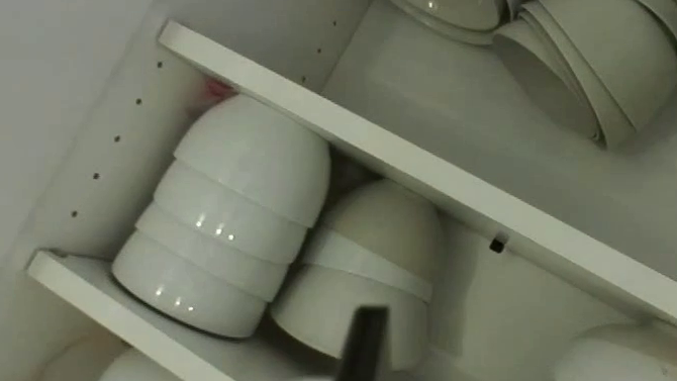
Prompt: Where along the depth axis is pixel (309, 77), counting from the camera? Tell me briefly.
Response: Measured from the camera, pixel (309, 77) is 77.3 centimetres away.

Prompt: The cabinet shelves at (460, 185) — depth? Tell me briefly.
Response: From the viewpoint of this photo, the cabinet shelves at (460, 185) is 47.4 centimetres away.

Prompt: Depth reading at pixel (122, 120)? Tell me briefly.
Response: From the viewpoint of this photo, pixel (122, 120) is 58.2 centimetres away.

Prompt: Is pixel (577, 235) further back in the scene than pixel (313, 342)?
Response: no

